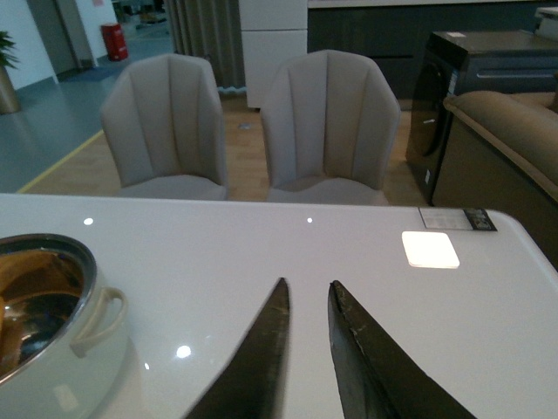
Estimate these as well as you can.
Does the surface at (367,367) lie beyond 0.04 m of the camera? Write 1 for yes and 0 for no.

1

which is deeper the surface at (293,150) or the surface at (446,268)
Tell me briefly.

The surface at (293,150) lies farther out.

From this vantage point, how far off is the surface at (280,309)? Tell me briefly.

The depth is 0.083 m.

